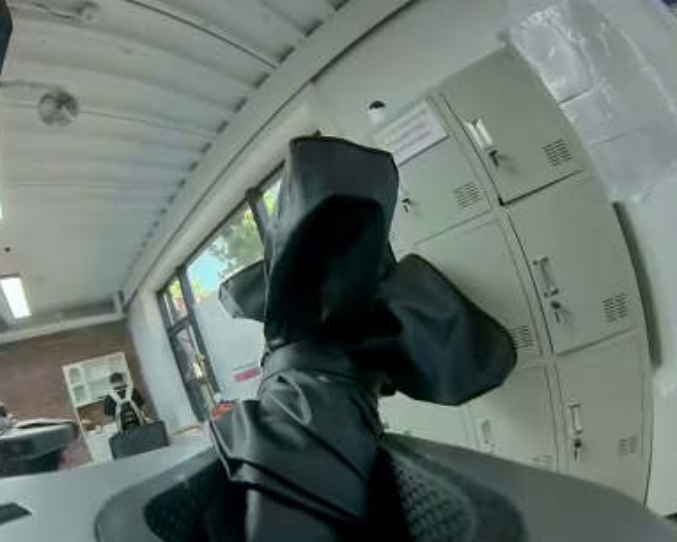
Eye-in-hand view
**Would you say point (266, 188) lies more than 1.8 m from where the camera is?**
yep

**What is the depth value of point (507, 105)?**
74.7 cm

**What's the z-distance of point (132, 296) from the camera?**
378.0 cm

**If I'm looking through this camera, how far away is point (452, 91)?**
83.0 cm

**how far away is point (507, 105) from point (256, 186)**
221.5 cm

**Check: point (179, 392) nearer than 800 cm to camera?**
yep

